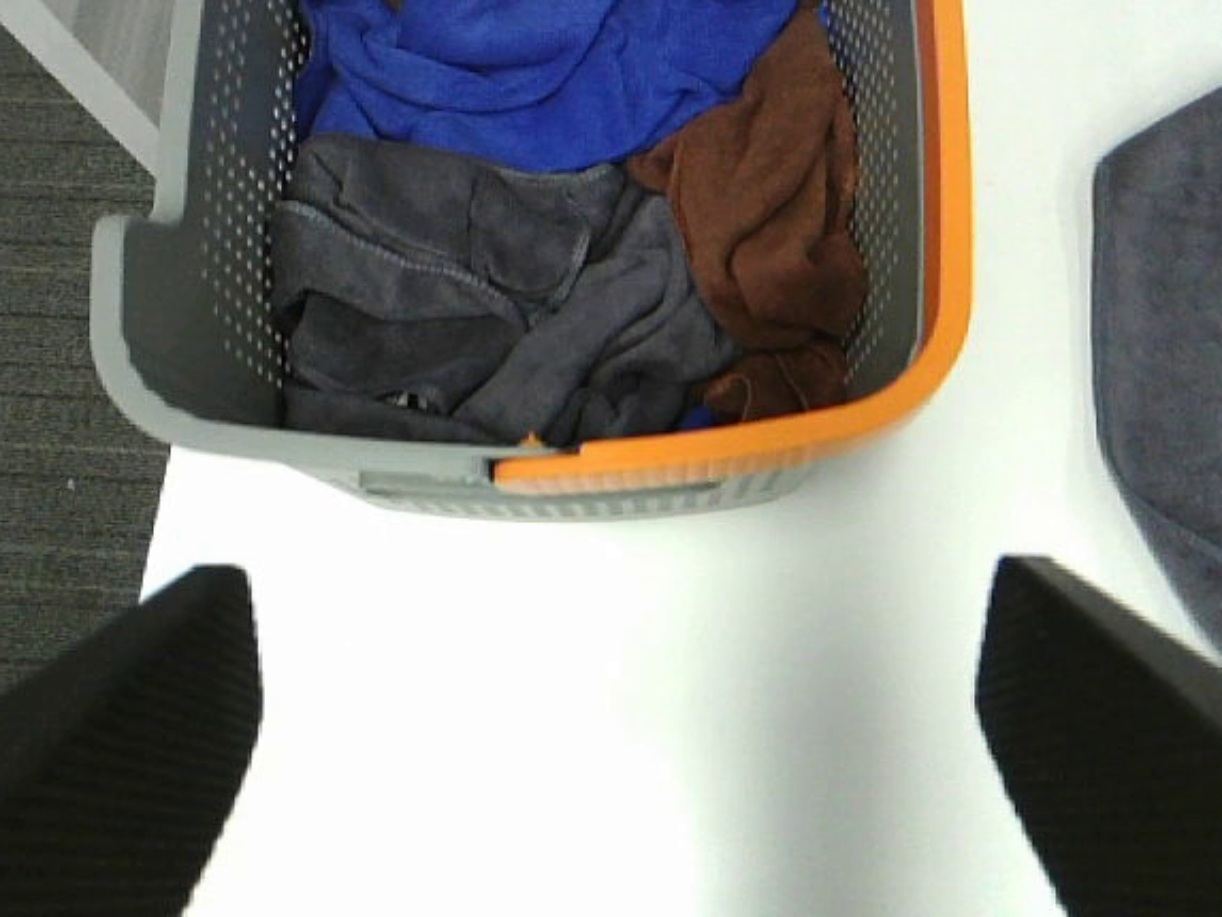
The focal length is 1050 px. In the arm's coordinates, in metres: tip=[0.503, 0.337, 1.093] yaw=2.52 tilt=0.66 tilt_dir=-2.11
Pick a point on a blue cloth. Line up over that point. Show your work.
Blue cloth: at (559, 47)
Going straight down, the gripper lands at: (651, 664)
Error right in the picture ≈ -0.042 m
Error up in the picture ≈ 0.275 m
Picture right, in the arm's axes = (cos(yaw), sin(yaw)) = (cos(2.52), sin(2.52)) = (-0.813, 0.582)
Picture up, in the arm's axes = (-sin(yaw), cos(yaw)) = (-0.582, -0.813)
Move = error right · picture right + error up · picture up = -0.042 · (-0.813, 0.582) + 0.275 · (-0.582, -0.813) = (-0.126, -0.248) m
New position = tip + move = (0.503, 0.337) + (-0.126, -0.248) = (0.377, 0.089) m
Distance to move = √((-0.126)² + (-0.248)²) = 0.278 m
Already lined up (within 0.02 m)? 0.278 ≥ 0.02, so no
